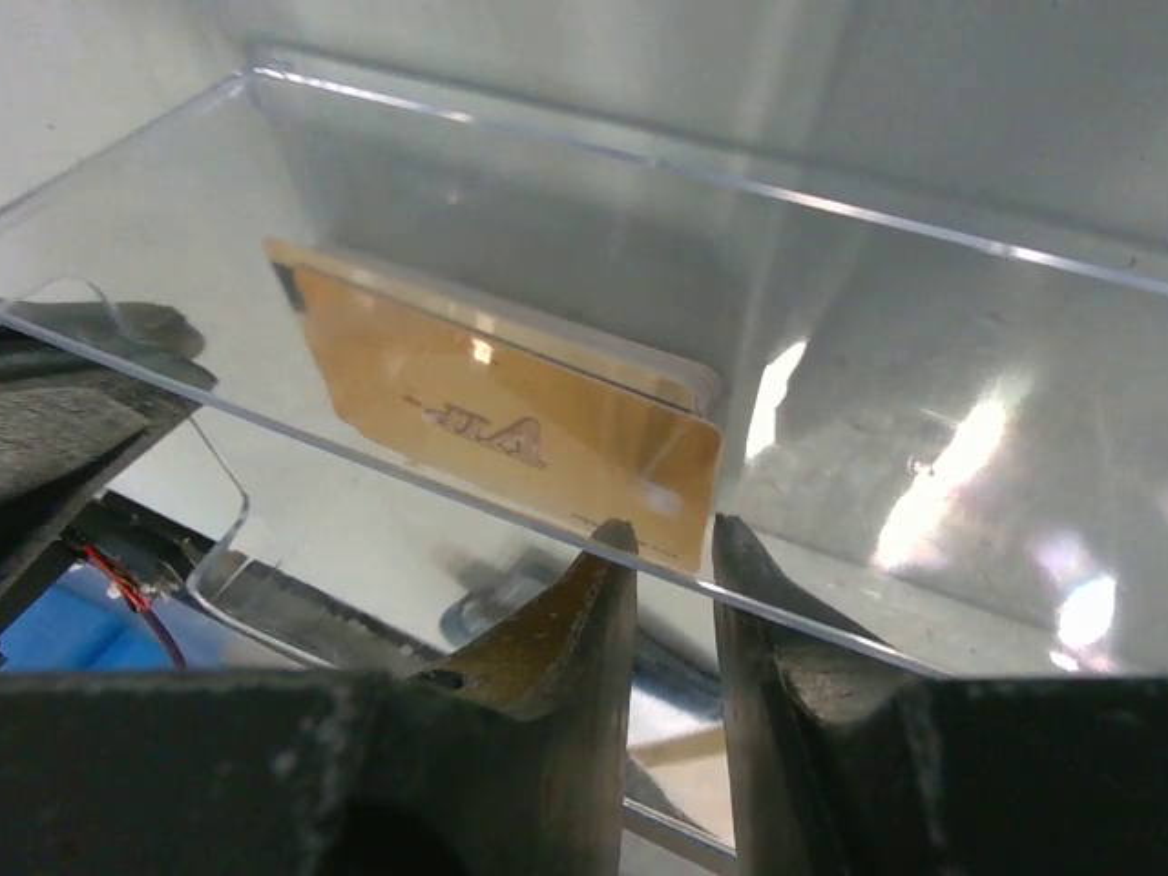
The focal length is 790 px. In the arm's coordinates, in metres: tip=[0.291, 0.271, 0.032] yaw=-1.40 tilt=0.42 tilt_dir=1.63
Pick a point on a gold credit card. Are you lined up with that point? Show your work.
Gold credit card: at (517, 427)
Where the gripper would land: (688, 503)
Error right in the picture ≈ -0.039 m
Error up in the picture ≈ 0.005 m
Picture right, in the arm's axes = (cos(yaw), sin(yaw)) = (cos(-1.40), sin(-1.40)) = (0.170, -0.985)
Picture up, in the arm's axes = (-sin(yaw), cos(yaw)) = (0.985, 0.170)
Move = error right × picture right + error up × picture up = -0.039 × (0.170, -0.985) + 0.005 × (0.985, 0.170) = (-0.002, 0.039) m
Target = tip + move = (0.291, 0.271) + (-0.002, 0.039) = (0.289, 0.310) m
Distance to move = √((-0.002)² + 0.039²) = 0.039 m
Lined up (within 0.02 m)? 0.039 ≥ 0.02, so no
